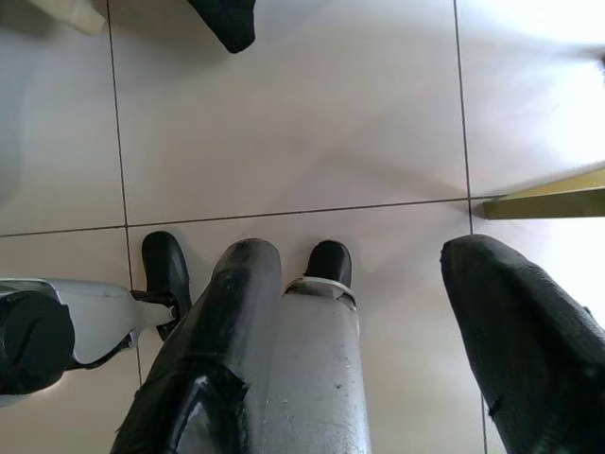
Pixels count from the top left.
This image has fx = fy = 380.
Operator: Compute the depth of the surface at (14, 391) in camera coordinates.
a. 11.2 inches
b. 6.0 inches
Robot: a
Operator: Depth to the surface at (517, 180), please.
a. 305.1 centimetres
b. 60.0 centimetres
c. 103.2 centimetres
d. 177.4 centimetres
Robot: b
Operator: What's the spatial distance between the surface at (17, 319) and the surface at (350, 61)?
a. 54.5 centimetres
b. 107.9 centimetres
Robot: a
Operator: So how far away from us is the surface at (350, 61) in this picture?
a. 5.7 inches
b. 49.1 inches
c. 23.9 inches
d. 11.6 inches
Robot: c
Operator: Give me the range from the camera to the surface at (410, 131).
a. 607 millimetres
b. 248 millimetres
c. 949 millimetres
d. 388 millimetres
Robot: a
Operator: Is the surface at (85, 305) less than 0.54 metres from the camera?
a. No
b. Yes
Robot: b
